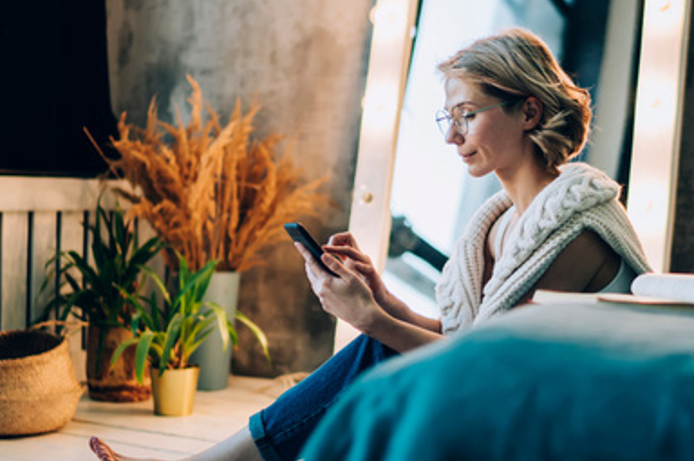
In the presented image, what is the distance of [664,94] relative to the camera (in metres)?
2.79

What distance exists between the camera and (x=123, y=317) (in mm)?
3345

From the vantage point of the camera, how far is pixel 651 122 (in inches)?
110

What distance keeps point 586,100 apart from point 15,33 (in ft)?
7.74

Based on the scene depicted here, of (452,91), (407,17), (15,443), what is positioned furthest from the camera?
(407,17)

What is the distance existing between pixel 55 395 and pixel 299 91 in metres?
1.46

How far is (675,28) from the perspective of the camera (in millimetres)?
2819

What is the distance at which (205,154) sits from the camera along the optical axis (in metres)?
3.31

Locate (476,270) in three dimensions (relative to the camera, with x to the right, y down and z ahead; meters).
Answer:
(0.26, 0.08, 1.96)

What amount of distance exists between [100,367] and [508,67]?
2060mm

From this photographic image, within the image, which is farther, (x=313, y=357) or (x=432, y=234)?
(x=313, y=357)

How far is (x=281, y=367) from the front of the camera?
3.71 meters

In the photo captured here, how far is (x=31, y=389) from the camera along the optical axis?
2801mm

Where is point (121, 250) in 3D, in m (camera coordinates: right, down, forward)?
(-0.77, 0.07, 3.42)

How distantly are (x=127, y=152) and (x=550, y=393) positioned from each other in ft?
9.19

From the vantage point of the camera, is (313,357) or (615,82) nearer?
(615,82)

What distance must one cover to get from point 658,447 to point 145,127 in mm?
3445

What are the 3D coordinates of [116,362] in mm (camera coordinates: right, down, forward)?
(-757, 436, 3273)

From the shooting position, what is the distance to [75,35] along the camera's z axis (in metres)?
3.77

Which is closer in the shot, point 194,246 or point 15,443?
point 15,443

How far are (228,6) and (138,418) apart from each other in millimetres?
1645

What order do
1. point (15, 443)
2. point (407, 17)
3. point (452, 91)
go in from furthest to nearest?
point (407, 17)
point (15, 443)
point (452, 91)

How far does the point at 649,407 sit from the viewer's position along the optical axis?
79cm
